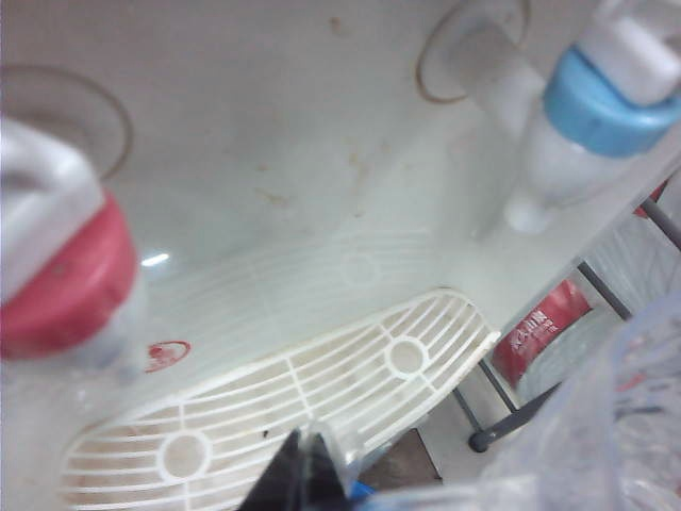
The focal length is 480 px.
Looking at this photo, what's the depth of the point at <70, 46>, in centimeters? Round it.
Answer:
Approx. 9 centimeters
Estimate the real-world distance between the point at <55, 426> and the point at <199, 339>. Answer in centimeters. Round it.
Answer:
Approx. 7 centimeters
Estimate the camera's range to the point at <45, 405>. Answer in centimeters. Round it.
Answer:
Approx. 19 centimeters
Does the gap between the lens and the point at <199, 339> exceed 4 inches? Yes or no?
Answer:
Yes
